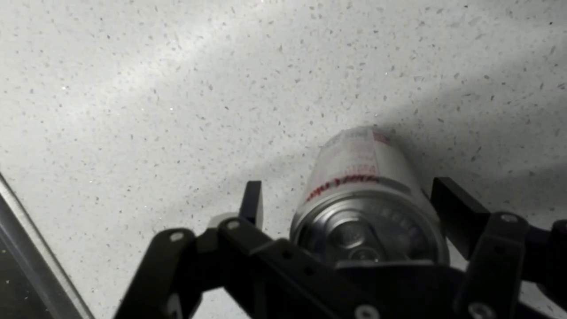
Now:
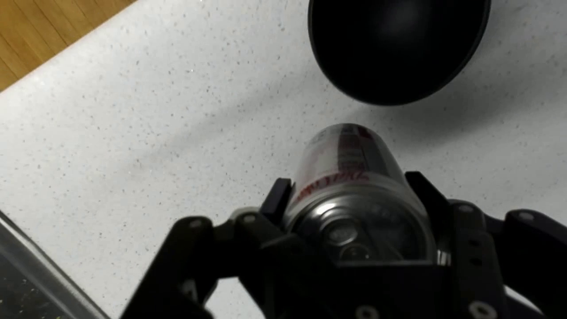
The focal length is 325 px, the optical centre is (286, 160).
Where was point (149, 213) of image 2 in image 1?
[170, 178]
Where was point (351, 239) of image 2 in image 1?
moved
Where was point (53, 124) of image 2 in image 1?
[62, 30]
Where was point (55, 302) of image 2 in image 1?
[36, 294]
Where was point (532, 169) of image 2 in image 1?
out of view
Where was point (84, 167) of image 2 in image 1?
[92, 98]
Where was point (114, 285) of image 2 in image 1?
[110, 282]
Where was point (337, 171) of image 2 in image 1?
moved
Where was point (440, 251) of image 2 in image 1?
on the gripper
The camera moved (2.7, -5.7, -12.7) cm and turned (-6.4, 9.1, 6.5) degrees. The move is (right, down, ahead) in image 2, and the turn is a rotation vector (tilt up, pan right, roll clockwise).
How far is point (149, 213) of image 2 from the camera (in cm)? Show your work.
Match in image 1: (170, 178)
Lens distortion: small
Without the rotation = (170, 178) rotated by (6.4, -9.1, -6.5) degrees = (109, 159)
Shift in y = 159 - 213 = -54 px
Pixels from centre = 159 - 160 = -1 px
Depth = (focal length * move down - pixels from centre * move ahead) / shift = (325 * (-5.7) - (-1) * (-12.7)) / (-54) = (-1852.5 - 12.7) / (-54) = -1865.2 / (-54) = 34.5 cm
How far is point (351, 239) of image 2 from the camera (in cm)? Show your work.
Match in image 1: it moved, so can't triangulate
Depth by eye ≈ 11.8 cm
